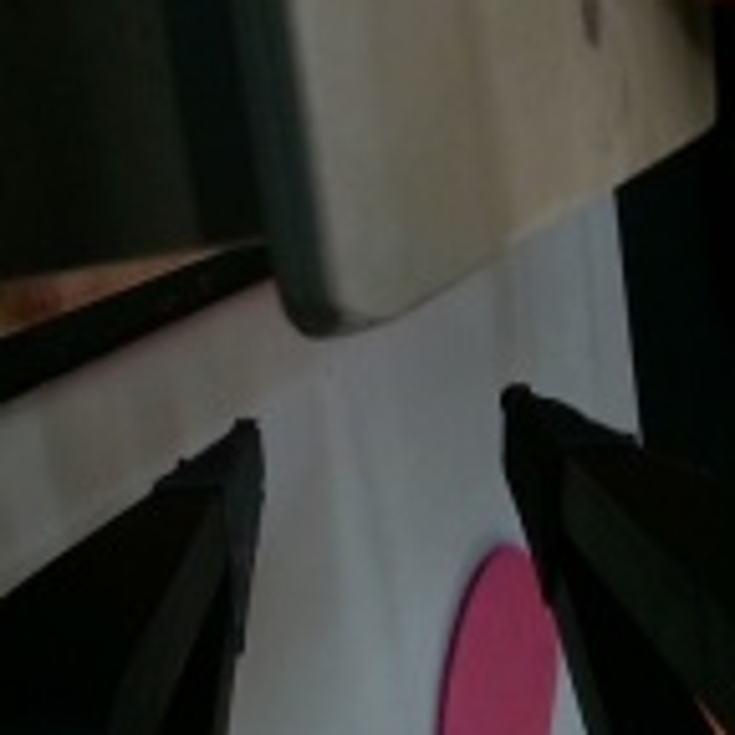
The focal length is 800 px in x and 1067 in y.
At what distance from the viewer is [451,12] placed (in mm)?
97

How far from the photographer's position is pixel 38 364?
6.34 inches

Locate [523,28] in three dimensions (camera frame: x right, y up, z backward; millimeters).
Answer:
(22, 36, -110)

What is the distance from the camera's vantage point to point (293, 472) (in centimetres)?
21.3

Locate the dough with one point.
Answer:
(487,701)

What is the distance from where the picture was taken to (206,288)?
194mm

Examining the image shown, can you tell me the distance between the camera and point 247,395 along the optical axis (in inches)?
7.88

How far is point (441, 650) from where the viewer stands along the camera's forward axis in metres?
0.266

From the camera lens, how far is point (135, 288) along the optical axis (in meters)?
0.179

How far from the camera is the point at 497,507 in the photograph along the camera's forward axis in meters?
0.293
